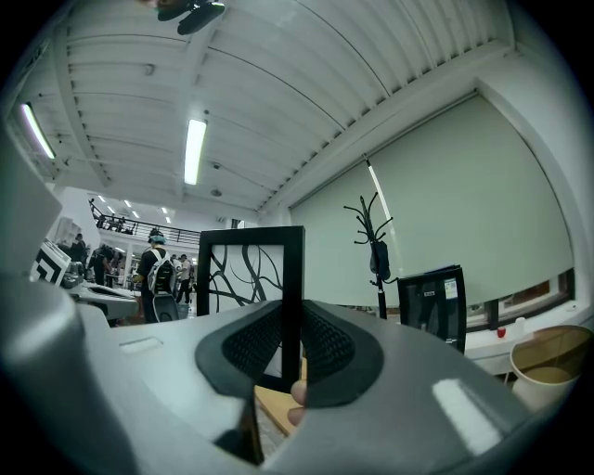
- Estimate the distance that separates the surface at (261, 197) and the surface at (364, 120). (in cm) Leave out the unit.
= 231.1
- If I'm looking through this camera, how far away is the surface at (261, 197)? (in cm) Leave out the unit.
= 292.3
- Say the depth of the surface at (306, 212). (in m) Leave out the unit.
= 2.392
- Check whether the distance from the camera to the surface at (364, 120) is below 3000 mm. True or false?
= True.
